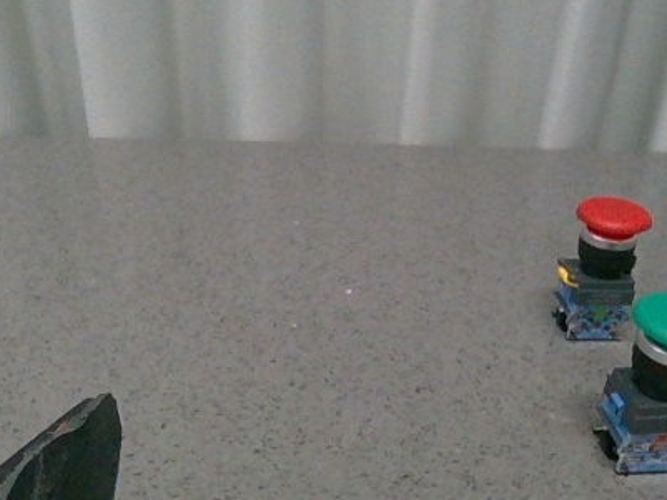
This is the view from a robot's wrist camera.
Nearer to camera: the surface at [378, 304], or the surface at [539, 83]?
surface at [378, 304]
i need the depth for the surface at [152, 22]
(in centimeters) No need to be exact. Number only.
65
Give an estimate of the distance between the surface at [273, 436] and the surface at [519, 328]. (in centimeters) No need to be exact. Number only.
17
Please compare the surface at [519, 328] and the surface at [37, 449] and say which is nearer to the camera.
surface at [37, 449]
